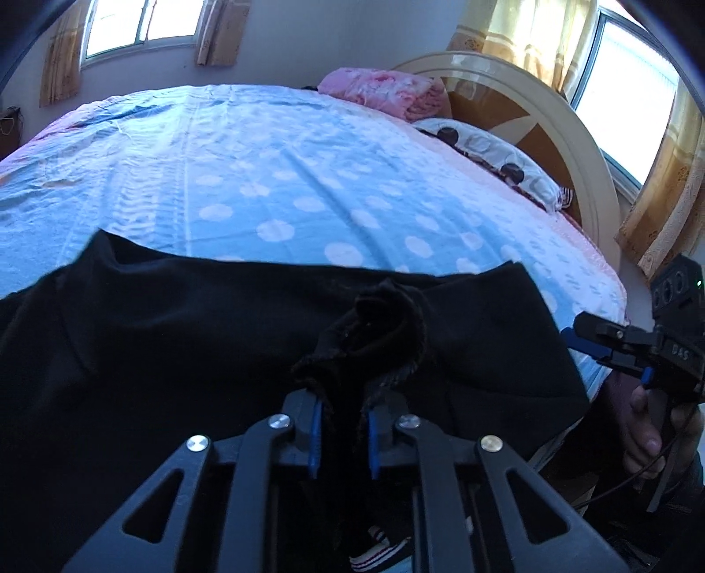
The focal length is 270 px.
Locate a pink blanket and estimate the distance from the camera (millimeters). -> (387, 90), 907 mm
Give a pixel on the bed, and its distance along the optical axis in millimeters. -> (272, 176), 272 mm
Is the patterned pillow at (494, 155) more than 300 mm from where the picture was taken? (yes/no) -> Yes.
